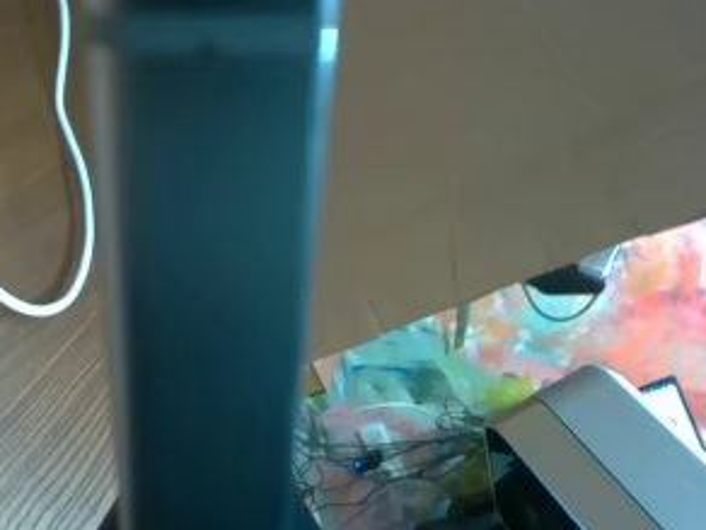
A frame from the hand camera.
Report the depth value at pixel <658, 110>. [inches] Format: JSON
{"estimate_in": 35.9}
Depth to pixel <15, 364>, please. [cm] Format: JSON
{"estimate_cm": 51.9}
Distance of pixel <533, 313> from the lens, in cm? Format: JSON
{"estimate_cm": 261.4}
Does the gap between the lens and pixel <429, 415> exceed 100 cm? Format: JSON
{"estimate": true}
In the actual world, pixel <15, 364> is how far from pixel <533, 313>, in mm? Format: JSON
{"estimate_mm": 2239}
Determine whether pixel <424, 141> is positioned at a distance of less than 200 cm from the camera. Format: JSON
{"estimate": true}
